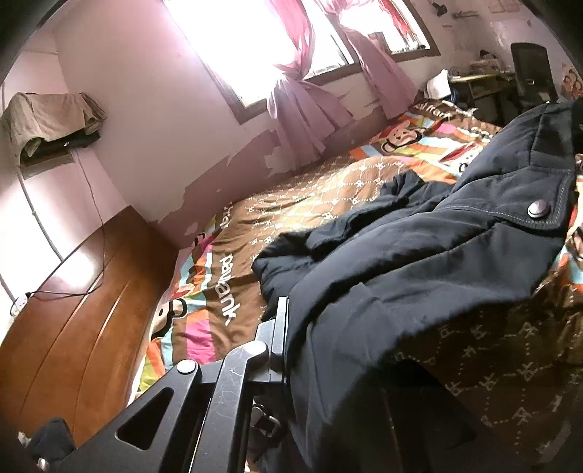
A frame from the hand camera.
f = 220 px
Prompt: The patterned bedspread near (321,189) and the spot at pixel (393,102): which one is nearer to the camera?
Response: The patterned bedspread near (321,189).

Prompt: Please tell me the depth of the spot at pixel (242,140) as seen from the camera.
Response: 1.196 m.

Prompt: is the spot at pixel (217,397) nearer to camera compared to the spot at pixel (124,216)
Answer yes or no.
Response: Yes.

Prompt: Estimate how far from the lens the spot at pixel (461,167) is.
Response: 0.599 m.

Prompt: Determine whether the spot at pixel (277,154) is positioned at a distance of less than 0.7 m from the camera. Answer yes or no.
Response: No.

